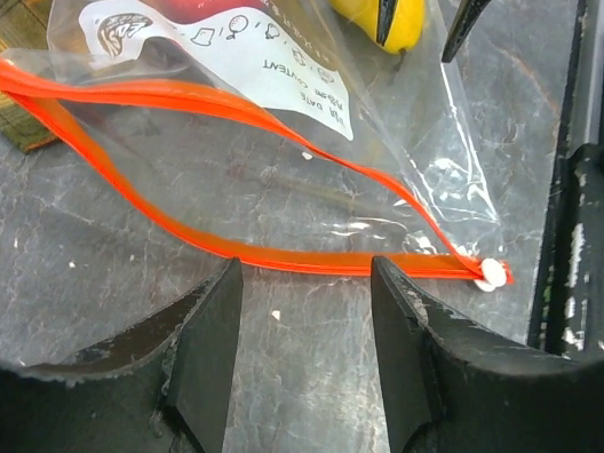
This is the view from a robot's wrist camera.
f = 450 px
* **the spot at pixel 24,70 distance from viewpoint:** 0.148 metres
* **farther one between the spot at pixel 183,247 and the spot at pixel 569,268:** The spot at pixel 569,268
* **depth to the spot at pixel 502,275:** 0.232 metres
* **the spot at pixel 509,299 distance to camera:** 0.244 metres
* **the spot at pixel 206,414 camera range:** 0.098 metres
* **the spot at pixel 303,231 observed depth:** 0.238 metres
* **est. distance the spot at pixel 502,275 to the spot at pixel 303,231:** 0.107 metres
